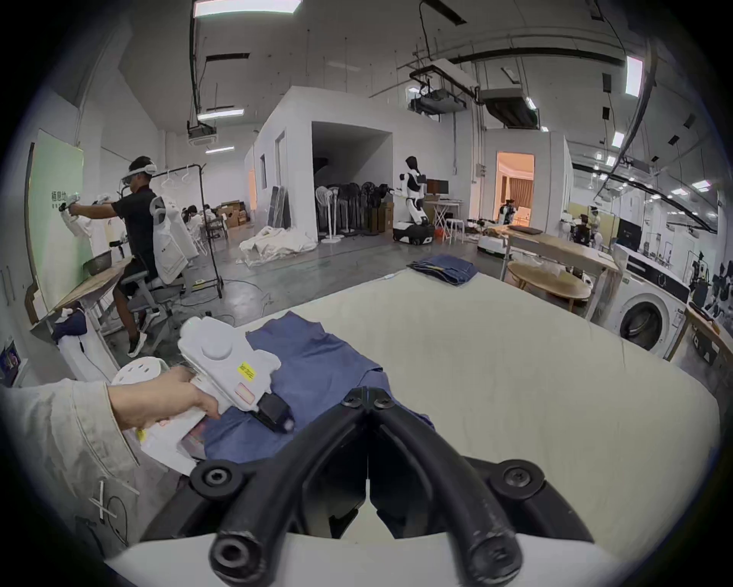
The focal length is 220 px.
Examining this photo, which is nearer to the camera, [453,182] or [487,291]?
[487,291]

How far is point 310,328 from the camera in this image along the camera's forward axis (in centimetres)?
54.9

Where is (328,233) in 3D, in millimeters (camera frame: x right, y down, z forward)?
(-759, -1227, 4250)

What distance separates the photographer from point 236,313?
5.777 ft

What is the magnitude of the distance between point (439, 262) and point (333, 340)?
0.668 m

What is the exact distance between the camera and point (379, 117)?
3.676m

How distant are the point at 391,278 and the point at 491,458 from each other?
710mm

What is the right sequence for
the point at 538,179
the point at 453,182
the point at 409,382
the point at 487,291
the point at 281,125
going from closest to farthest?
the point at 409,382 → the point at 487,291 → the point at 281,125 → the point at 538,179 → the point at 453,182

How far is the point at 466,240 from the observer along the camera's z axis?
13.471 feet

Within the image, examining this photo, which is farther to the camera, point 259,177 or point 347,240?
point 259,177

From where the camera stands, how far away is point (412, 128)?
418.8cm

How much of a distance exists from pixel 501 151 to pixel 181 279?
23.313 ft

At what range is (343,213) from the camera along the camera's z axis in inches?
174.23

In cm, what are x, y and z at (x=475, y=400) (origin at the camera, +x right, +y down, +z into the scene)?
(21.8, 21.3, 36.8)

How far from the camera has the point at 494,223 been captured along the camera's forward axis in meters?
3.090

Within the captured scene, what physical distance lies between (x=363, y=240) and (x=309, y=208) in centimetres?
118.5

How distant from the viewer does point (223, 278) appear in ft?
8.357

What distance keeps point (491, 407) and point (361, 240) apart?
3897 millimetres

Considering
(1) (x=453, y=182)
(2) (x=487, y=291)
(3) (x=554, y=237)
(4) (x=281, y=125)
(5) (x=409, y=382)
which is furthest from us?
(1) (x=453, y=182)

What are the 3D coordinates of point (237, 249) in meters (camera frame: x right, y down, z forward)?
(-2.703, -0.924, 3.980)

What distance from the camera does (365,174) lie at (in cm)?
511.8

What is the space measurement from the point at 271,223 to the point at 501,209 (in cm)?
409.8

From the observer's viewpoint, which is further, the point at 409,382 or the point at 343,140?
the point at 343,140
